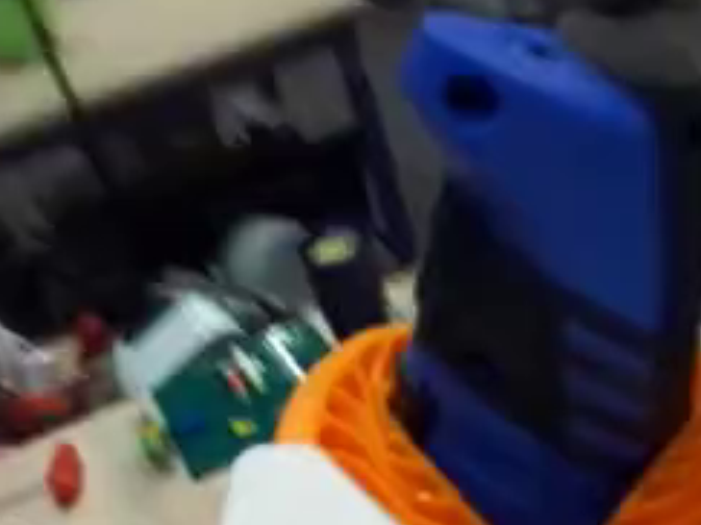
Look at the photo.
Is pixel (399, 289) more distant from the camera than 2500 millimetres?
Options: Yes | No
No

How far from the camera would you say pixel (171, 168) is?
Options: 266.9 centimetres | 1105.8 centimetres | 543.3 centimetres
266.9 centimetres

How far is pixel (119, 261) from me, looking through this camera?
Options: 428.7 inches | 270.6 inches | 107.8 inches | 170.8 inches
107.8 inches

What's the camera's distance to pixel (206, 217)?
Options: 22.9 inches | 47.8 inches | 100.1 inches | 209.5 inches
100.1 inches

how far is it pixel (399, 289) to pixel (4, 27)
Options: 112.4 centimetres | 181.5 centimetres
181.5 centimetres

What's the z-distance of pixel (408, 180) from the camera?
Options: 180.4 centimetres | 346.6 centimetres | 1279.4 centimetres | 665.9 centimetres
346.6 centimetres

